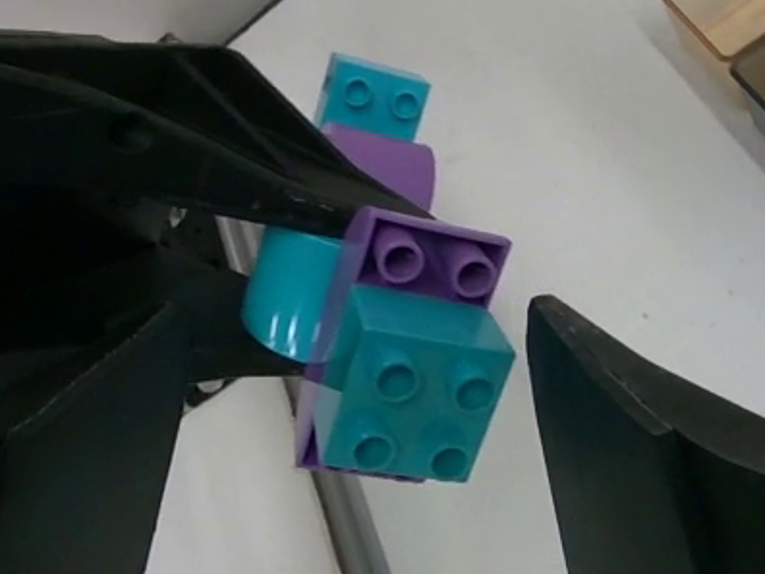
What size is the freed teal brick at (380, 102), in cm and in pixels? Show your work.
Real size ≈ 3.1 cm
Edges: (324, 87), (421, 113)
Size in the image = √((421 - 324)² + (113 - 87)²) = 100 px
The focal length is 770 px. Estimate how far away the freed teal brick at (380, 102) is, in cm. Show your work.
Distance = focal length · real size / size in the image = 770 · 3.1 / 100 = 23.9 cm
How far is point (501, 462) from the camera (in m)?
0.46
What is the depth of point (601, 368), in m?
0.10
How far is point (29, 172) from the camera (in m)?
0.14
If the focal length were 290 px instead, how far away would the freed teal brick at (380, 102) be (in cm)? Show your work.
Distance = focal length · real size / size in the image = 290 · 3.1 / 100 = 9.0 cm
